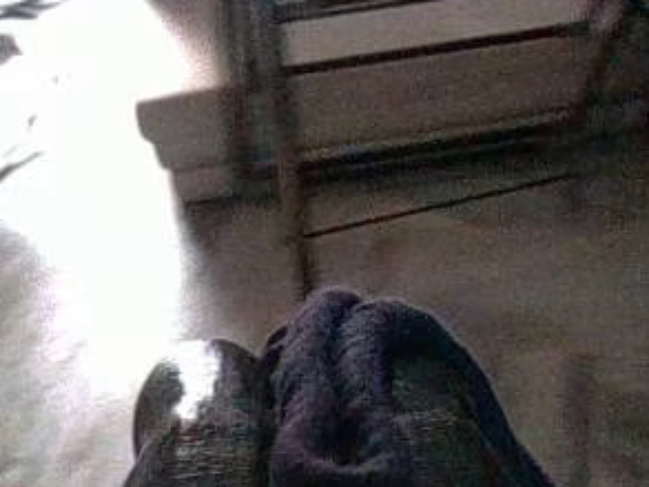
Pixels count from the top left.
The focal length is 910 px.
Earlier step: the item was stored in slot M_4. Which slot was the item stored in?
Slot M_4
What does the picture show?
A blurry, dim view of a bunched dark cloth beside a shiny dark rounded object, with a thin-legged frame behind and bright light at the left.
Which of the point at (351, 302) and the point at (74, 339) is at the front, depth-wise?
the point at (351, 302)
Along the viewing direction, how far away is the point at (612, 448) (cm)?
95.5cm
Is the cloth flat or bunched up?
The cloth is bunched up in folds.
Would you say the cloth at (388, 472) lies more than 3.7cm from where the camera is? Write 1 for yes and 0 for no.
1
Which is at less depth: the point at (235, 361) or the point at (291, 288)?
the point at (235, 361)
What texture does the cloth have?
Soft and fuzzy, like towelling
